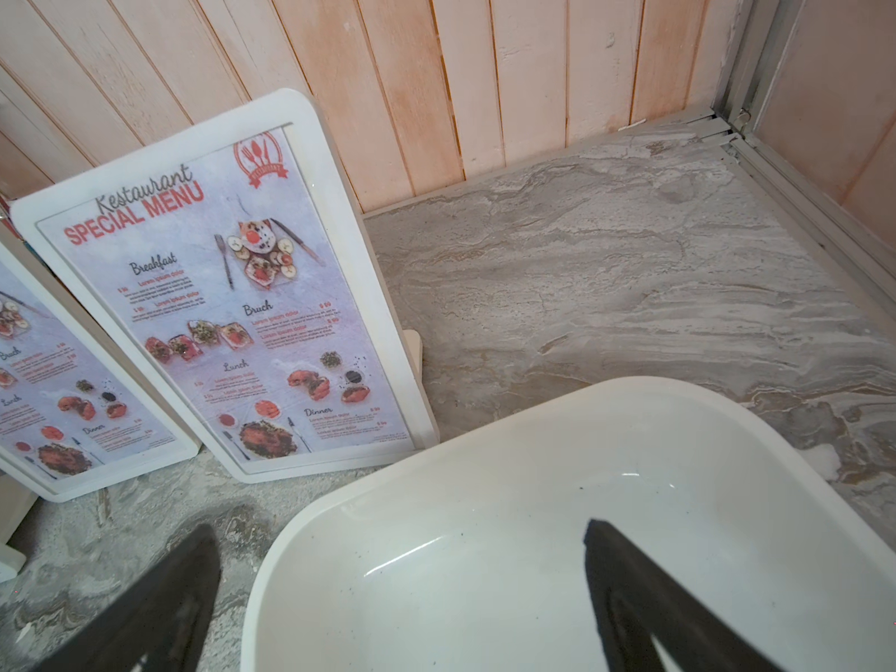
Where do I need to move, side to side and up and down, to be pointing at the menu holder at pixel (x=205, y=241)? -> left: 4.0 inches; up: 1.6 inches
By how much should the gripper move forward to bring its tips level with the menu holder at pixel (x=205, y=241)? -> around 4.9 inches
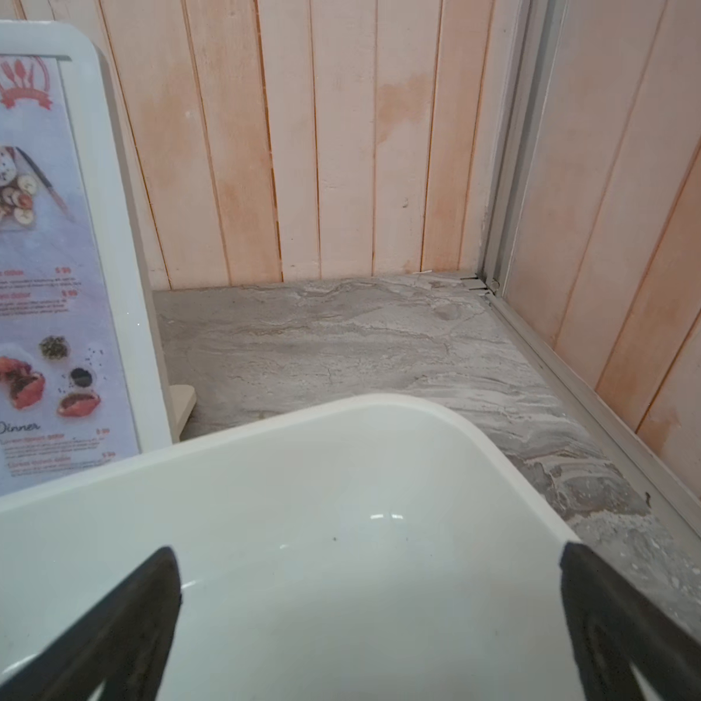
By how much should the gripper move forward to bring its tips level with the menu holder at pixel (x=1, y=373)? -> around 3.9 inches
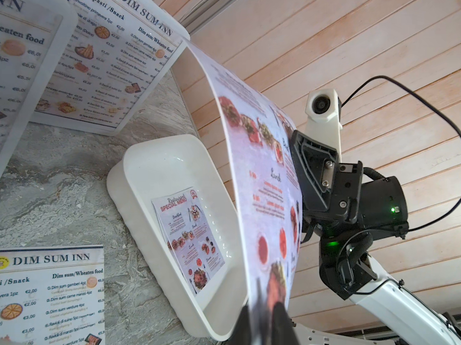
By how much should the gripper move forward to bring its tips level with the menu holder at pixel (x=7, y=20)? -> around 5.0 inches
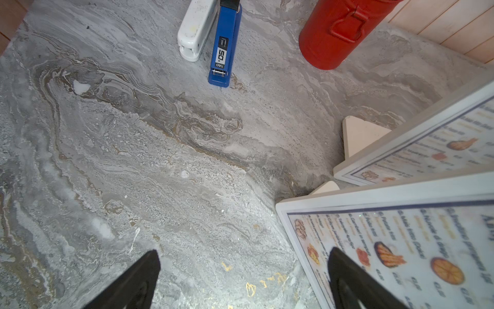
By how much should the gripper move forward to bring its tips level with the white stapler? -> around 9.3 inches
